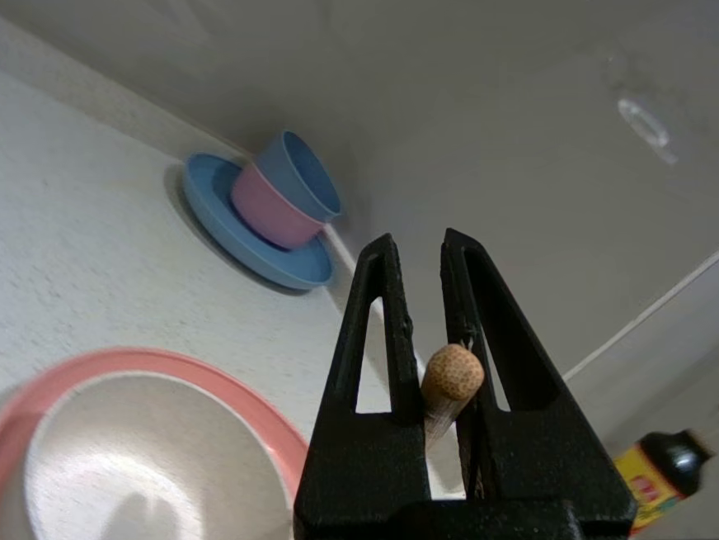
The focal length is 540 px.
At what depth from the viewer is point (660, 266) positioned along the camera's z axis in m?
0.449

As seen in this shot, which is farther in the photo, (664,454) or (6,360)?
(664,454)

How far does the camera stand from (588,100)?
20.65 inches

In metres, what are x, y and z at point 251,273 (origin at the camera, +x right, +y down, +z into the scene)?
(-0.104, 0.004, 0.518)

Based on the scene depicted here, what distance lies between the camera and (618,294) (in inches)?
18.21

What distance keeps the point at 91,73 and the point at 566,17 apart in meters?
0.484

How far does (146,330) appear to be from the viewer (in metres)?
0.353

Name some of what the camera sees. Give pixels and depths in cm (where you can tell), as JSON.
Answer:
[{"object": "dark sauce bottle", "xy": [672, 466], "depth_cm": 47.0}, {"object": "cream-white bowl", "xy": [129, 466], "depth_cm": 25.6}, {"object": "salmon-pink plate", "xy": [54, 376]}, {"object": "countertop", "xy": [12, 227], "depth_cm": 33.0}, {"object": "blue plate", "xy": [234, 227]}]

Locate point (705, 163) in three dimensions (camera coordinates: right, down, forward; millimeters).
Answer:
(295, -90, 448)

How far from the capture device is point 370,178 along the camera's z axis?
2.203 feet

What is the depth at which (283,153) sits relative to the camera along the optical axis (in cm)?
55.6

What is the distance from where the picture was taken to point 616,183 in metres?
0.487

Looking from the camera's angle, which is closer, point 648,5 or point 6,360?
point 6,360

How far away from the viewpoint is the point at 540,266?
0.512 m

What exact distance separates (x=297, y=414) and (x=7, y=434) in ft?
0.736

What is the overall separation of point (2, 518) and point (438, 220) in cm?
48.8

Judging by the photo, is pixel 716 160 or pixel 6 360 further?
pixel 716 160

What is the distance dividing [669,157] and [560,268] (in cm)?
13.5
